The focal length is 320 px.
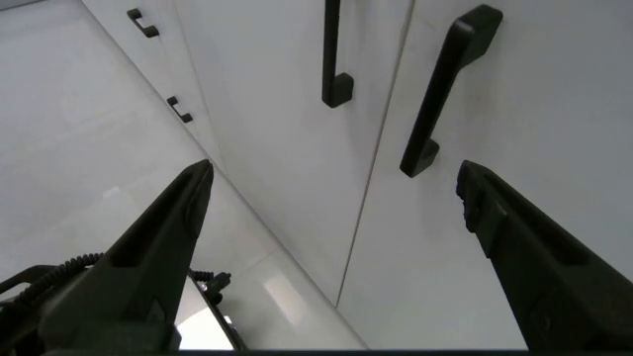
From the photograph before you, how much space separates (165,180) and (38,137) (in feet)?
1.809

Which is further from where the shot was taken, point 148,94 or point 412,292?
point 148,94

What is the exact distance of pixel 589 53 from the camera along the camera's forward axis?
0.115 meters

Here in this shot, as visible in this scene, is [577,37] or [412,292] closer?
[577,37]

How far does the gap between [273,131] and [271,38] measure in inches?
5.65

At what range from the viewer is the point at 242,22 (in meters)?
0.334

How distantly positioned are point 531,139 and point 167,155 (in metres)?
1.008

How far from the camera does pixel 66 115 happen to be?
3.736 feet

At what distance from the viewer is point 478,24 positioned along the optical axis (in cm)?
12.8

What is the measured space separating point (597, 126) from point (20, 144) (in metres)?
1.475

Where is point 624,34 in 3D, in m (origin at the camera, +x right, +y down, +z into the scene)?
(0.103, -0.048, 0.105)

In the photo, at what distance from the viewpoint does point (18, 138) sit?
3.631 ft

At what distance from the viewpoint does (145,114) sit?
43.15 inches

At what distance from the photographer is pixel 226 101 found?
0.539 metres

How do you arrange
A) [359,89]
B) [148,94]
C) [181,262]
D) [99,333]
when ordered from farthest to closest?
[148,94] > [359,89] > [181,262] > [99,333]

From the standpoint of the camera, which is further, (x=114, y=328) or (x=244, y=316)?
(x=244, y=316)

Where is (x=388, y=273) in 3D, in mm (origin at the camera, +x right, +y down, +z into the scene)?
(82, 104, 359)

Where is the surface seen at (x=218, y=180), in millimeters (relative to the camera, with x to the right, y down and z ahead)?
(-275, 1, 929)

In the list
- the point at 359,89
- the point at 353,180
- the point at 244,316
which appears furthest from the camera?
the point at 244,316

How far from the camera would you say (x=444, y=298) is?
0.951 ft

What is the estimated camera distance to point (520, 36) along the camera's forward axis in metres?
0.131

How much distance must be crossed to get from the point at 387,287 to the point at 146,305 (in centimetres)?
34.7

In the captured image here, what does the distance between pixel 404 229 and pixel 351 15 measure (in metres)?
0.179
